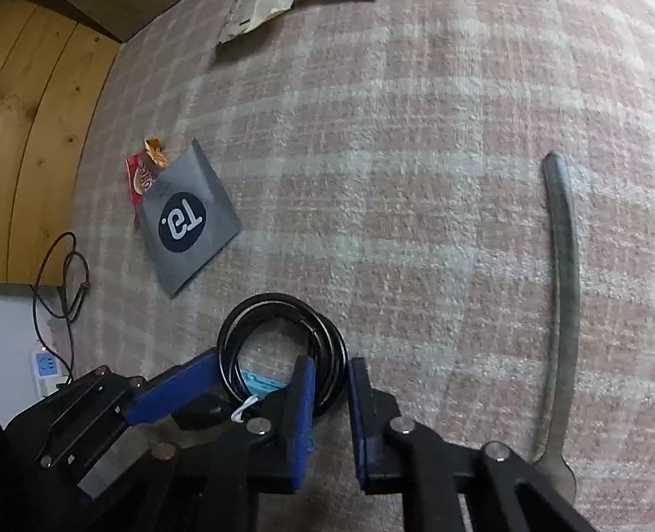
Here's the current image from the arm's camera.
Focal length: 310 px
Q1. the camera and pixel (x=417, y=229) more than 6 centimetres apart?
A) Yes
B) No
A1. A

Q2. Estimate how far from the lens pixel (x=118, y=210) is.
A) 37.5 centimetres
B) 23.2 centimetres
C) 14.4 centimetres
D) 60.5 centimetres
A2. B

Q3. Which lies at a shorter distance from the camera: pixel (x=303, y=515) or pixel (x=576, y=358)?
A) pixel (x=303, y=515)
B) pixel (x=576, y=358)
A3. B

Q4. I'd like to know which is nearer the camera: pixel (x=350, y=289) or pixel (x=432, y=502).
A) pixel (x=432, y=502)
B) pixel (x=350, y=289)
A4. A

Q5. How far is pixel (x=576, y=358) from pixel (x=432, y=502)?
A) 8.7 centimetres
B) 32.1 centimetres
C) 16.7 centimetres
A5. A

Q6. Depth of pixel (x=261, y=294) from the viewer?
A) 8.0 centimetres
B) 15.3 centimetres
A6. B

